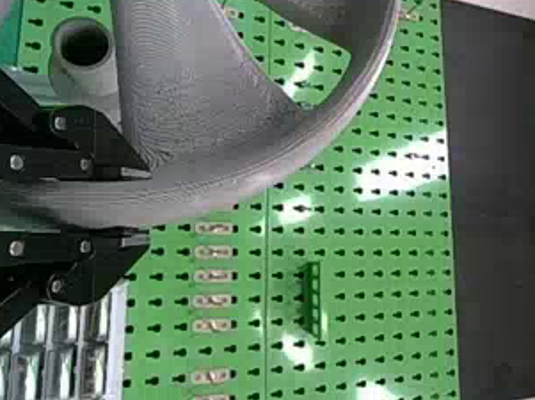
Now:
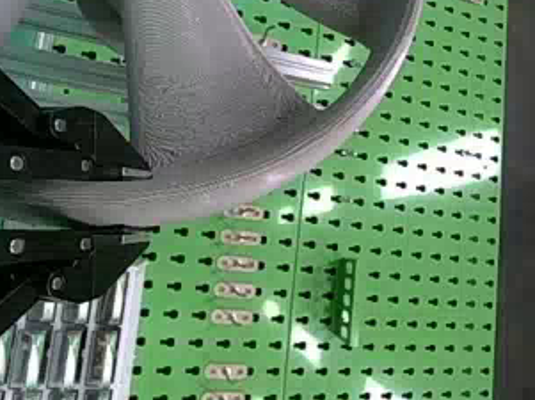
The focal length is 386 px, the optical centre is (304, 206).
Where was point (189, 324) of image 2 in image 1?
[172, 336]
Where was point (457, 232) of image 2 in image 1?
[413, 228]
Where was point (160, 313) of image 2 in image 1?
[144, 328]
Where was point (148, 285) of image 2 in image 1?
[130, 303]
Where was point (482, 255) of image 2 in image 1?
[438, 247]
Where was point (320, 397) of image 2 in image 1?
[300, 391]
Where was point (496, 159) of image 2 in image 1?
[443, 158]
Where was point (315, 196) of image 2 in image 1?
[279, 208]
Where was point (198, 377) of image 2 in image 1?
[184, 384]
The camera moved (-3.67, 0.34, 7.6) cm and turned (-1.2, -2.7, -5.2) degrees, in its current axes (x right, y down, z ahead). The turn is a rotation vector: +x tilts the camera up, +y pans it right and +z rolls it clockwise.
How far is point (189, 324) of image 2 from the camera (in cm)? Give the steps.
Same point in image 1: (172, 336)
Lens distortion: small
Without the rotation = (172, 336) rotated by (1.2, 2.7, 5.2) degrees = (182, 314)
Disparity in y = 314 − 324 = -10 px
Pixels from centre = 314 − 206 = 108 px
Depth = (focal length × move down − pixels from centre × move ahead) ÷ disparity = (386 × 0.34 − 108 × 7.6) ÷ (-10) = (131.24 − 820.8) ÷ (-10) = -689.56 ÷ (-10) = 69.0 cm
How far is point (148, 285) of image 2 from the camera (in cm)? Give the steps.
Same point in image 1: (130, 303)
Lens distortion: small
Without the rotation = (130, 303) rotated by (1.2, 2.7, 5.2) degrees = (145, 278)
Disparity in y = 278 − 285 = -7 px, too small to triangulate
Depth ≈ 68.8 cm
